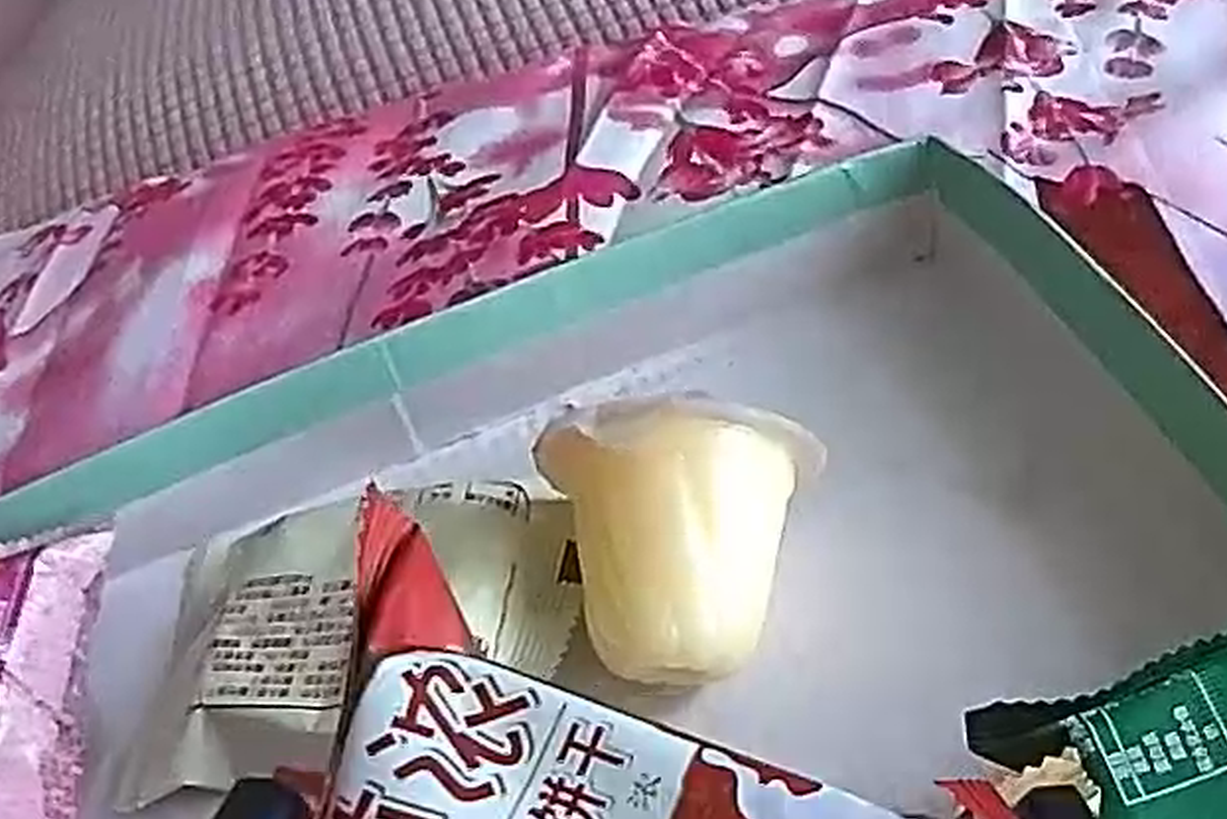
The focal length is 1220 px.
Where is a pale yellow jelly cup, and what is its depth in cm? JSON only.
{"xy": [681, 494], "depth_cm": 18.6}
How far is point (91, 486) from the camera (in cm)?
22.9
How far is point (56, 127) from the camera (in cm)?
41.3
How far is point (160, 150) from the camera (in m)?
0.378
